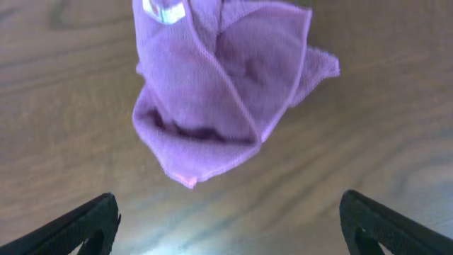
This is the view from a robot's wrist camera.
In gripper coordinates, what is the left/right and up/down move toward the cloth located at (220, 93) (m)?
0.004 metres to the left / 0.022 metres up
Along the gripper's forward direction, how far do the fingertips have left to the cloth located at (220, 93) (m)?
0.098 metres
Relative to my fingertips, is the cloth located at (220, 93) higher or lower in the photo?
Higher
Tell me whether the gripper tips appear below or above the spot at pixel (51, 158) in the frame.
Below
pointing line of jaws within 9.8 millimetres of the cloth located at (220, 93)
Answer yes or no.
No
